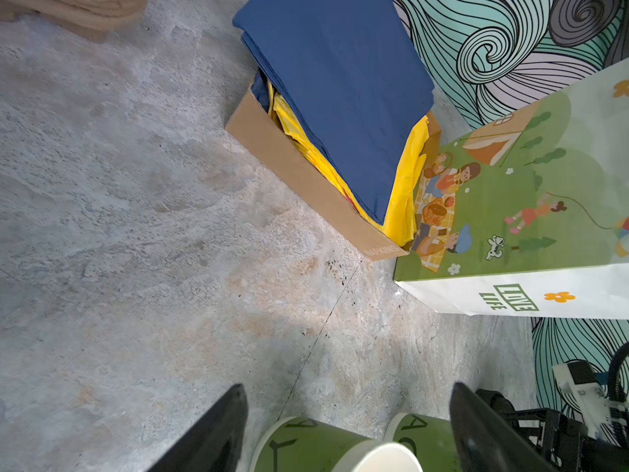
Operator: If the end effector should aim straight at the cardboard box seen at column 251, row 126, what in-plane move is needed in centimetres? Digits only. Use signs: + is left and up.
Robot: 7.7, 7.0
Operator: Wrist camera view: which way, up or down, to aim the gripper at the paper cup seen at column 301, row 445?
Robot: down
Operator: Give the lateral move that would center the gripper on the paper cup seen at column 301, row 445. Measure in centimetres. Digits only. Count left as positive.
Robot: 3.1
Operator: Approach-axis distance from fingertips to the paper cup seen at column 301, row 445, please. Measure in centimetres. Digits only.
Robot: 4.2
Operator: How far ahead along the tool axis is the cardboard box seen at column 251, row 126 from the TCP in centimetres? Digits only.
Robot: 17.2
